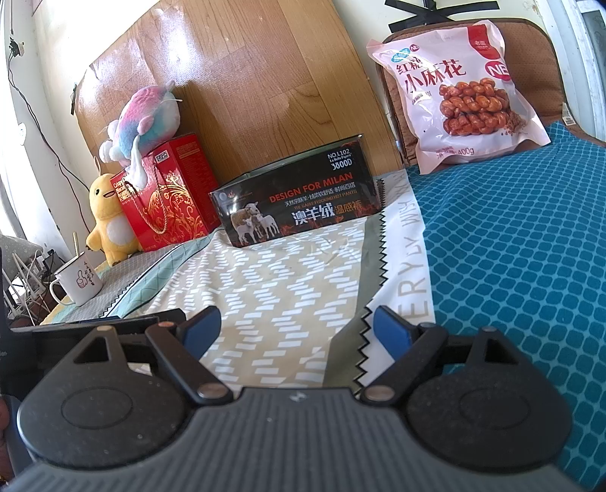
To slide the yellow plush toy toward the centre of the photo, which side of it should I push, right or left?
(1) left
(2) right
(1)
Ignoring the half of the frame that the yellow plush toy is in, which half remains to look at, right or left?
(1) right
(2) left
(1)
